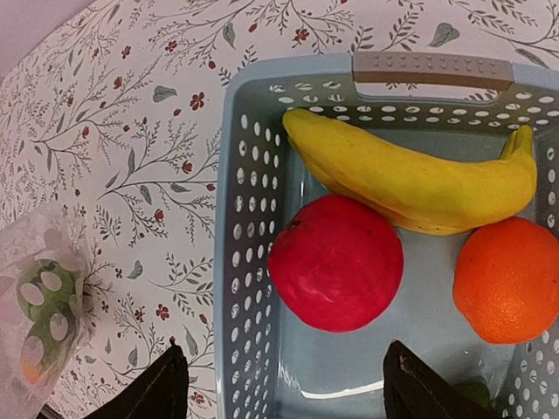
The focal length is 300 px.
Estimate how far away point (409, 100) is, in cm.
14.7
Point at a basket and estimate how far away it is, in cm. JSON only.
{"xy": [280, 368], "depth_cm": 21.9}
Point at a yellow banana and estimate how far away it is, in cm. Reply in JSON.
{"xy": [428, 194], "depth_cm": 12.8}
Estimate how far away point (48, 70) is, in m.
0.350
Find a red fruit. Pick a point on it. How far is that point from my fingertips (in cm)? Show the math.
Where the fingertips would meet: at (284, 360), depth ≈ 9.3 cm
Red fruit: at (336, 259), depth ≈ 13.7 cm
Ahead = object depth - fingertip depth = 13.7 - 9.3 = 4.4 cm
Right of the fingertips ≈ 2.5 cm
Down from the fingertips ≈ -2.8 cm
Total distance = √(ahead² + right² + down²) = √(4.4² + 2.5² + (-2.8)²) = 5.8 cm
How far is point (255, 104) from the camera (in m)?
0.160
